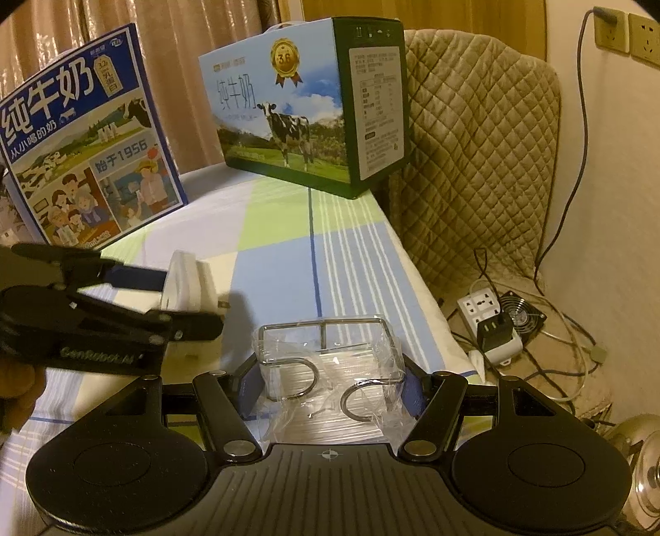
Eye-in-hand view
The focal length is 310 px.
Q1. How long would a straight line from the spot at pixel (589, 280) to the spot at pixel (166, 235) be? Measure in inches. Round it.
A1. 30 in

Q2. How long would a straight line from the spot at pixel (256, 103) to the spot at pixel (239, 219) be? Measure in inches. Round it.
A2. 6 in

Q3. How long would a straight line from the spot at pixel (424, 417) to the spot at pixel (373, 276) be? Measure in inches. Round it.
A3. 7 in

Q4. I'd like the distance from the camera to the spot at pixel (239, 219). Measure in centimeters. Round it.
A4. 34 cm

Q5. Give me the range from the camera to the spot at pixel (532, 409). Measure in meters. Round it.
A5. 0.07 m

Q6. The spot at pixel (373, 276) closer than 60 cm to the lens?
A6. yes

